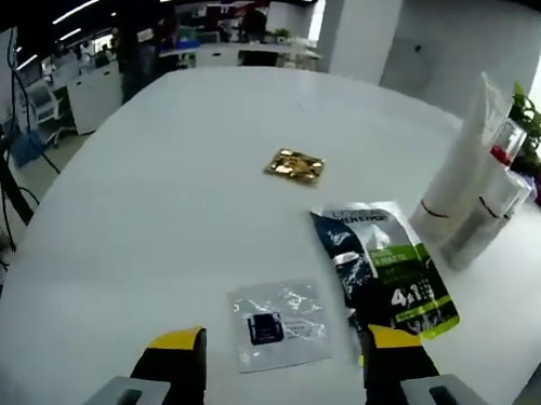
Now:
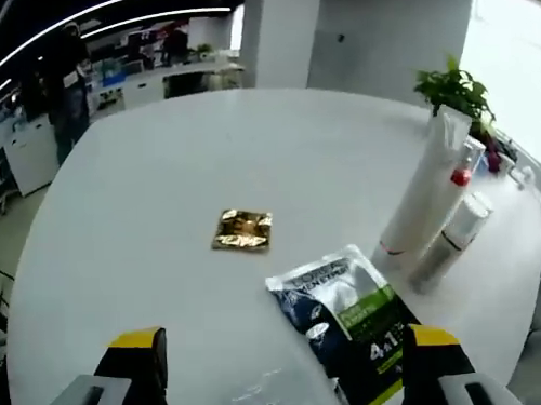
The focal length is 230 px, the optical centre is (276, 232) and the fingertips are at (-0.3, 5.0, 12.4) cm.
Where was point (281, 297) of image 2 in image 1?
[319, 220]
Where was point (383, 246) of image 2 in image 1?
[423, 205]
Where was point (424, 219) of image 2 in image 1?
[463, 187]
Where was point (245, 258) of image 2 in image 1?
[293, 185]
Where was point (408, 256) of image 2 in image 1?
[444, 223]
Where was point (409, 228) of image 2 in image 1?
[448, 189]
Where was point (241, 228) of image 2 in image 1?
[295, 163]
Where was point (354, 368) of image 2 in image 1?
[373, 307]
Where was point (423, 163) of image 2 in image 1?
[465, 128]
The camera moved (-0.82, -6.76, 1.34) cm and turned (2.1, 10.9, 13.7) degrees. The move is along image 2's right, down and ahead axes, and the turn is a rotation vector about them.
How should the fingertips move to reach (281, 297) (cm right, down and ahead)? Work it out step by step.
Match in image 1: (319, 220)
Lens distortion: small
Without the rotation = (319, 220) rotated by (-2.1, -10.9, -13.7) degrees = (272, 224)
Parallax in y = 224 − 297 = -73 px
Pixels from centre = 224 − 232 = -8 px
Depth = (focal length × move down − pixels from centre × move ahead) / parallax = (230 × (-6.76) − (-8) × 1.34) / (-73) = (-1554.8 − (-10.72)) / (-73) = -1544.08 / (-73) = 21.2 cm
Right of the camera = (x − centre x) × depth / focal length = (281 − 276) × 21.2 / 230 = 0.5 cm
Down from the camera = (y − centre y) × depth / focal length = (297 − 232) × 21.2 / 230 = 6.0 cm
From the fingertips = (right, down, depth) − fingertips = (0.5, 6.0, 21.2) − (-0.3, 5.0, 12.4) = (0.8, 1.0, 8.8) cm
Between the fingers? no
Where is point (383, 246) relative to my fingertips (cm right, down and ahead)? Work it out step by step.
Match in image 1: (423, 205)
Lens distortion: too large to triangulate
Depth ≈ 22.2 cm
Right of the camera ≈ 11.2 cm
Down from the camera ≈ 1.5 cm
From the fingertips = (right, down, depth) − fingertips = (11.2, 1.5, 22.2) − (-0.3, 5.0, 12.4) = (11.5, -3.5, 9.8) cm
Between the fingers? no
